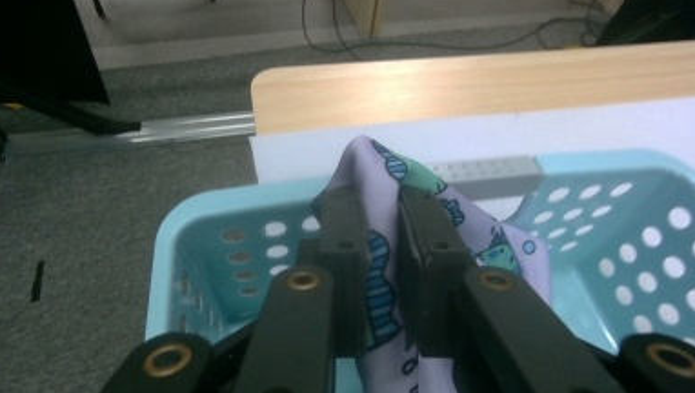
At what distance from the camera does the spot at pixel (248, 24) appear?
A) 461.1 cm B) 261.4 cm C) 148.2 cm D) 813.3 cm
C
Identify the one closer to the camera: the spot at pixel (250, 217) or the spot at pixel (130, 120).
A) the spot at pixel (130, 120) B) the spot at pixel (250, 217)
B
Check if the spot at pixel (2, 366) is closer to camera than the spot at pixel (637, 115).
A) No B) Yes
A
